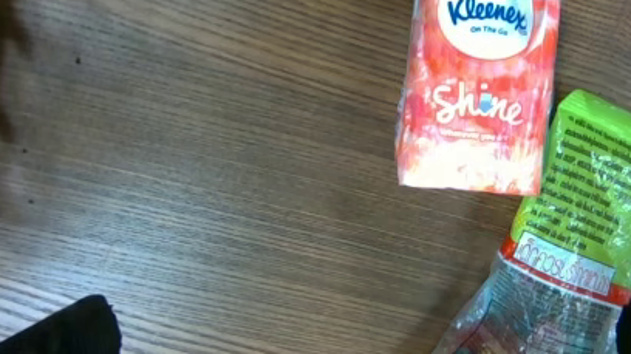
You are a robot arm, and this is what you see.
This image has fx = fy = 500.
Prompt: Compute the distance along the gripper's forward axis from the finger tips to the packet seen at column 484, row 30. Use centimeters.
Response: 9.9

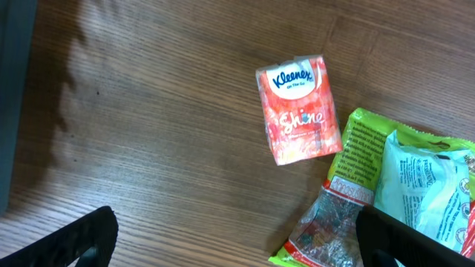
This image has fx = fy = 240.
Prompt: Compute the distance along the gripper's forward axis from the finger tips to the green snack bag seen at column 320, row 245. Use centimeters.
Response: 7.9

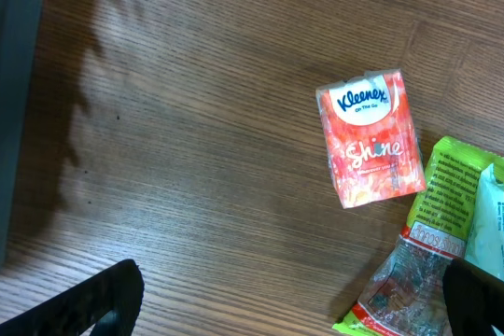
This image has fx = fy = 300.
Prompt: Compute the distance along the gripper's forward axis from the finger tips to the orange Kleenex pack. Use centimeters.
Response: 9.3

